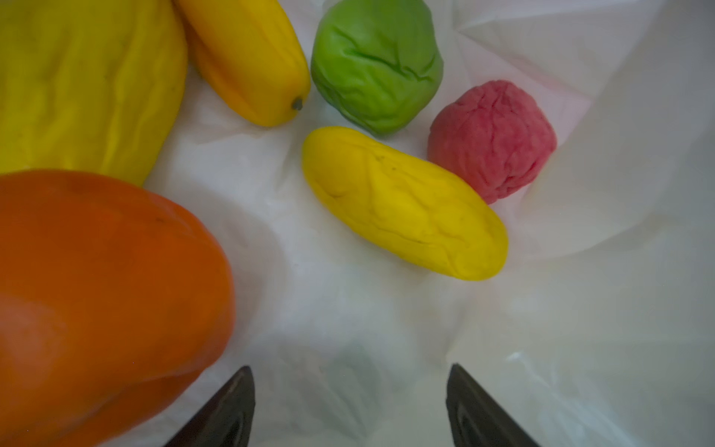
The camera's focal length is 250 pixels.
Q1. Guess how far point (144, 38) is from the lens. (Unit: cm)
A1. 10.8 cm

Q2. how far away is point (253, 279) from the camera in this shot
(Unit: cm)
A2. 12.6 cm

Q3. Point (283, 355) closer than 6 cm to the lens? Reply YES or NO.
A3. NO

